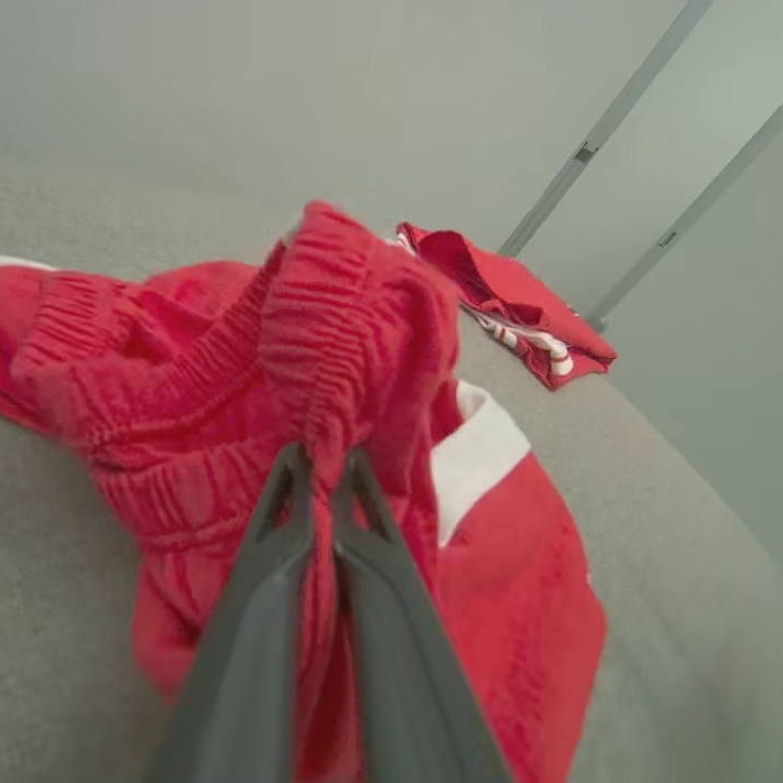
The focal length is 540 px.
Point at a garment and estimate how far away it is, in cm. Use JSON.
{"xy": [515, 306], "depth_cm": 43.2}
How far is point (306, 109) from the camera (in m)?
0.694
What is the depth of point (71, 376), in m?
0.153
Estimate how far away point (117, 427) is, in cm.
14.7
